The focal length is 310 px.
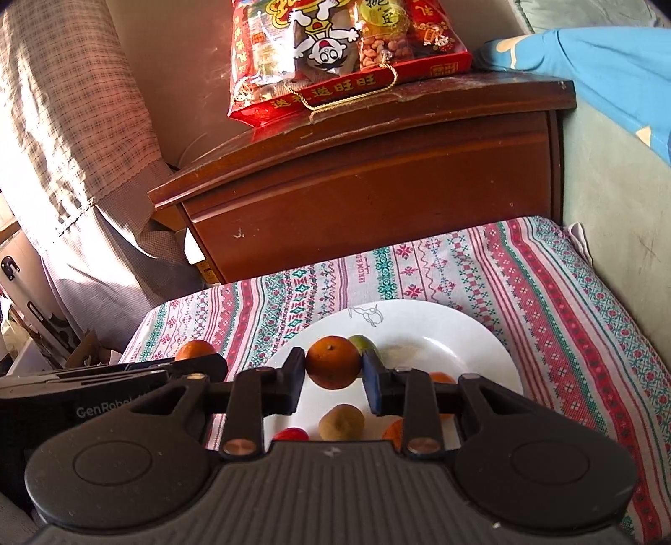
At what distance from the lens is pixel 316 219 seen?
1.112 feet

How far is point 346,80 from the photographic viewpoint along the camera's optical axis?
404 millimetres

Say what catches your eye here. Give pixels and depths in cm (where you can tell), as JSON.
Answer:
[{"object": "red snack bag", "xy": [336, 50], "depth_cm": 36.8}, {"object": "wooden cabinet", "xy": [378, 180], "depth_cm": 30.1}, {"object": "brown fruit", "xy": [341, 424], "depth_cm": 18.1}, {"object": "green fruit", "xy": [365, 344]}, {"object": "orange", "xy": [194, 349], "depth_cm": 17.3}, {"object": "plate", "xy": [440, 336], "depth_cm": 22.9}]

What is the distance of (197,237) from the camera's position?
385mm

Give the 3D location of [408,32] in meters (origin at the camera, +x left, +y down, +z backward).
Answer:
(-0.111, -0.357, -0.332)

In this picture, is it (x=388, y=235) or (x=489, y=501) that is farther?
(x=388, y=235)

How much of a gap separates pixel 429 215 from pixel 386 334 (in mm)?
144

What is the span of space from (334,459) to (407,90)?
1.175 feet

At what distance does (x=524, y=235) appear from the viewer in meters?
0.29

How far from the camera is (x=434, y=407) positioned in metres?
0.07

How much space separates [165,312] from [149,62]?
671 millimetres

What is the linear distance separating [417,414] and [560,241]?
29.6 cm

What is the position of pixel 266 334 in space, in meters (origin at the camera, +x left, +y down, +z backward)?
(0.067, 0.054, -0.312)

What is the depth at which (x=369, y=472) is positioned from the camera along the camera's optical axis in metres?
0.05

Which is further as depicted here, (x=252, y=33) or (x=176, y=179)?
(x=252, y=33)

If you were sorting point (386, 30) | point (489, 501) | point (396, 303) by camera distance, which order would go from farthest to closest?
point (386, 30), point (396, 303), point (489, 501)

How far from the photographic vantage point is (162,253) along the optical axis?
1.724 feet

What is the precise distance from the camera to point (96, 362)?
527mm
